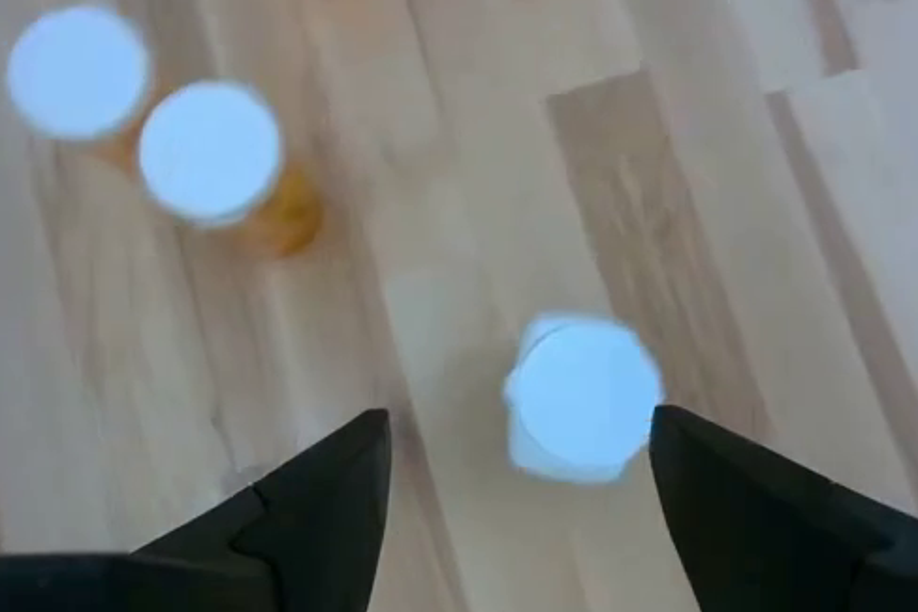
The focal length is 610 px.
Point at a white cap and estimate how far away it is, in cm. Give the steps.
Location: (79, 59)
Edge pixels: (6, 73), (151, 73)
Size in the image = 151 − 6 = 145 px
Actual size ≈ 4.7 cm
Depth = focal length × actual size / size in the image = 610 × 4.7 / 145 = 19.8 cm
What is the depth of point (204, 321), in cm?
25.2
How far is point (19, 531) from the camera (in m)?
0.243
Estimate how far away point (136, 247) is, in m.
0.256
